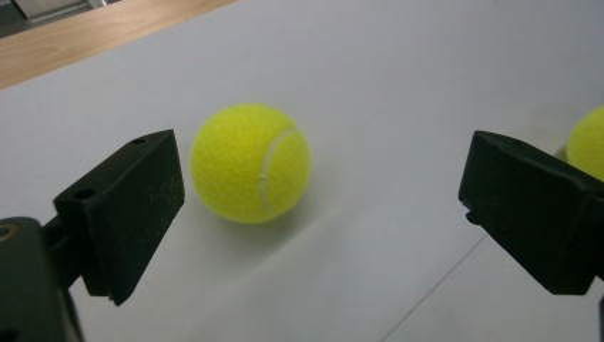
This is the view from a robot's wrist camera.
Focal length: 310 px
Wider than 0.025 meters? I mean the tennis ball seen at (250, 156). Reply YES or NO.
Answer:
YES
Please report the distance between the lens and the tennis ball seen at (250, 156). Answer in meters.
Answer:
0.14 meters
